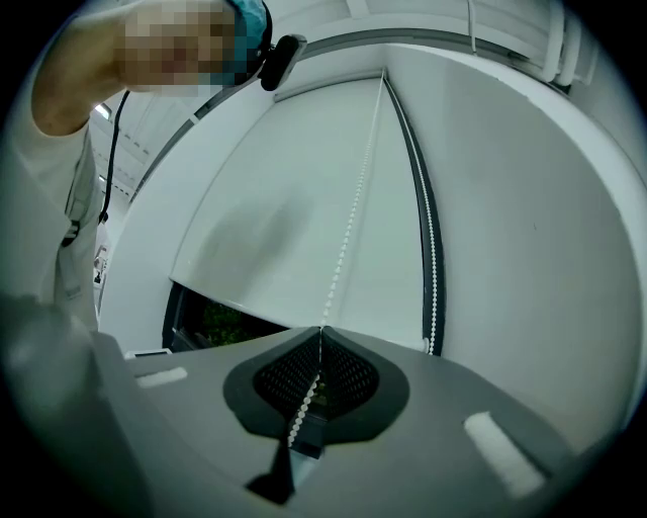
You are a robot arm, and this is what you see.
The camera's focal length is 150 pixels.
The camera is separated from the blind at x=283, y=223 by 0.33m.
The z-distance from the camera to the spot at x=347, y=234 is 0.27m.
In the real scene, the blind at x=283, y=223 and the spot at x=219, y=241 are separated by 0.21m, point to point.
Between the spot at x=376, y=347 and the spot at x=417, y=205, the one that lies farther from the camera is the spot at x=417, y=205.
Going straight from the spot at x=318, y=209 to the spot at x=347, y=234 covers 0.09m.
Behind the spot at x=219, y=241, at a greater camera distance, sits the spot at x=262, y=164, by 0.07m.
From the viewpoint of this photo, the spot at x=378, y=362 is 0.06m away.
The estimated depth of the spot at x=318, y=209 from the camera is 0.31m.
